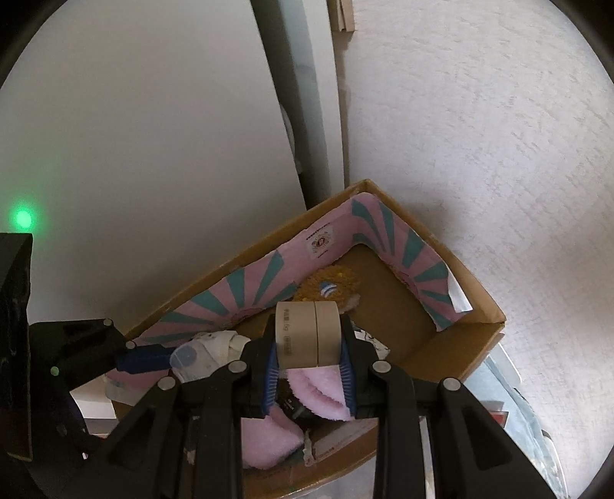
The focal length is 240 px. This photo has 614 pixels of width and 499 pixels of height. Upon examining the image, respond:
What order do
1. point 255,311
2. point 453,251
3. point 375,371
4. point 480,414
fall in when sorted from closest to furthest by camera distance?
1. point 480,414
2. point 375,371
3. point 453,251
4. point 255,311

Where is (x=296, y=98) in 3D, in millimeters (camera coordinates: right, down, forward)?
(-8, -135, 163)

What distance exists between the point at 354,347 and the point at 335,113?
16.5cm

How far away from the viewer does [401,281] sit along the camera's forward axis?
23.0 cm

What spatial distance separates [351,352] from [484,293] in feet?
0.383

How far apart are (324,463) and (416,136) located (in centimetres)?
23.6

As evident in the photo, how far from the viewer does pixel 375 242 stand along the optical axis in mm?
226

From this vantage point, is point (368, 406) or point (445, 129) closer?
point (368, 406)

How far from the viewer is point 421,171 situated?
0.525 ft

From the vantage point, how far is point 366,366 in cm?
8.0

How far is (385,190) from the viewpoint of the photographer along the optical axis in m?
0.211

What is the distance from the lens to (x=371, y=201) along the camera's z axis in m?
0.187

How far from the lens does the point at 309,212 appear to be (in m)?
0.179

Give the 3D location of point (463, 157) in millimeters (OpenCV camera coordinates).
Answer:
(102, -66, 117)

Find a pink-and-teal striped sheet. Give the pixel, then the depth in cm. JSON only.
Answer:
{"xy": [253, 287], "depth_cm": 20.1}

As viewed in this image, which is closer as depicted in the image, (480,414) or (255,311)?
(480,414)

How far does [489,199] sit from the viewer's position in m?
0.115

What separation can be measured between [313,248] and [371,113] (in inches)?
5.03
